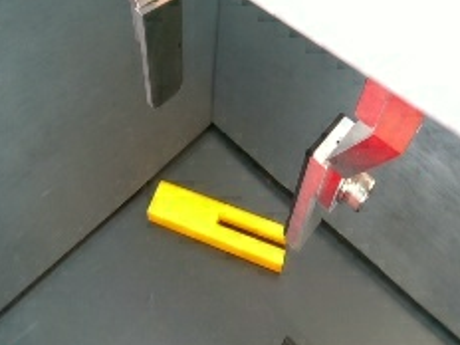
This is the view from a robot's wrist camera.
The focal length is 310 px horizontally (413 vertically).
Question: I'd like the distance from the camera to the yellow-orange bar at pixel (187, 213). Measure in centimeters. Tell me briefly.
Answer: The depth is 33.9 centimetres.

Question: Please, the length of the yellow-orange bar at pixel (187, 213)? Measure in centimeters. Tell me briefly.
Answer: Probably 14.9 centimetres.

